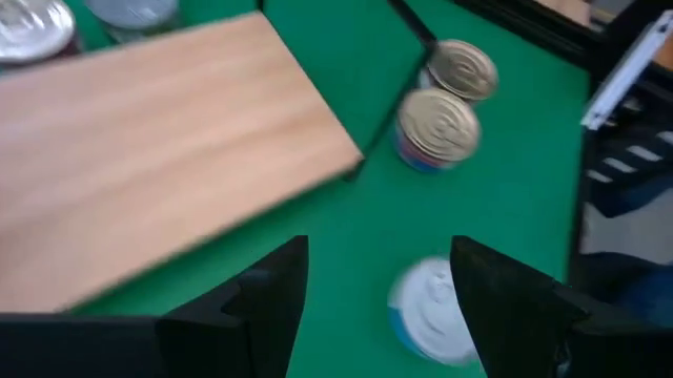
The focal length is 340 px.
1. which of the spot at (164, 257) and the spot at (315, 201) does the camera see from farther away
The spot at (315, 201).
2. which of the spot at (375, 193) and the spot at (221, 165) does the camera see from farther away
The spot at (375, 193).
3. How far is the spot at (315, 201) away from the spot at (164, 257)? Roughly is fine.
0.14 m.
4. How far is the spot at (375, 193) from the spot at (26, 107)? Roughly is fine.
0.30 m.
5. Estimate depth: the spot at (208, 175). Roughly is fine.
0.27 m.
